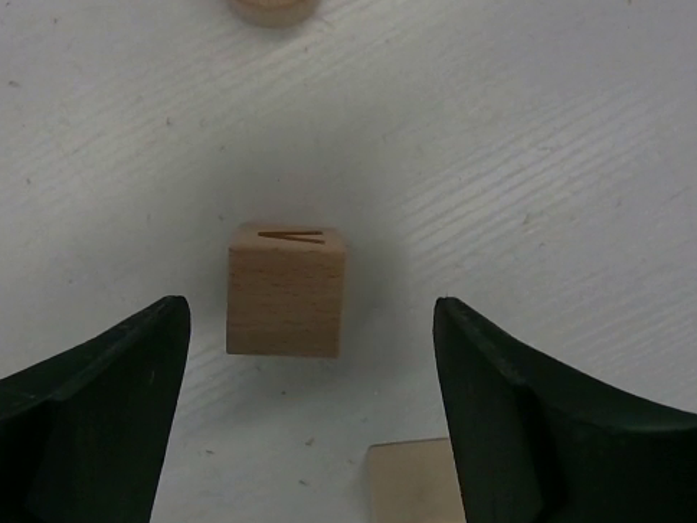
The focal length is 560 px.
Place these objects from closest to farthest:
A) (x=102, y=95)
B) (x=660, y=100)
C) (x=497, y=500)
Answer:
(x=497, y=500), (x=102, y=95), (x=660, y=100)

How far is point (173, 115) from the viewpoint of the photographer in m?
0.160

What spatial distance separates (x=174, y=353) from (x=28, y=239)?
6.4 cm

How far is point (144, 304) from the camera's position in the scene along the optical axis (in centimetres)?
16.8

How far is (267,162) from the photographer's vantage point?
6.56 inches

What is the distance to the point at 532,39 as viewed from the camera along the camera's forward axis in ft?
0.545

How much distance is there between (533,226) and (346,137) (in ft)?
0.218

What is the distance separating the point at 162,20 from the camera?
15.3 centimetres

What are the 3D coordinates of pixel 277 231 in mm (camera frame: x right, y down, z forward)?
(-21, -9, 162)

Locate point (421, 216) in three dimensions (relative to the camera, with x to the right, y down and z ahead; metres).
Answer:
(0.023, -0.014, 0.176)

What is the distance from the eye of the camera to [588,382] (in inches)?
3.51

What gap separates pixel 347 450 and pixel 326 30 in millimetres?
134

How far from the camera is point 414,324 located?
0.604 feet

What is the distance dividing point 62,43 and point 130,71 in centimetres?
1.9

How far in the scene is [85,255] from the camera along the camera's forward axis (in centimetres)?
16.3

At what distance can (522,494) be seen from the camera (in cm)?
8.2

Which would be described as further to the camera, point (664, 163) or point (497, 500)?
point (664, 163)

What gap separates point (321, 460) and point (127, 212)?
0.337 ft

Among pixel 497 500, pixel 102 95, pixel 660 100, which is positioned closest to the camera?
pixel 497 500

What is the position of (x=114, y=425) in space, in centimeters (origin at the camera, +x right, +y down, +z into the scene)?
(-4.1, 2.9, 9.8)

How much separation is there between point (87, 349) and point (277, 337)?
0.181 feet

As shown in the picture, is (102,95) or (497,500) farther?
(102,95)

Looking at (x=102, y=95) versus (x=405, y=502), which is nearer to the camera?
(x=102, y=95)
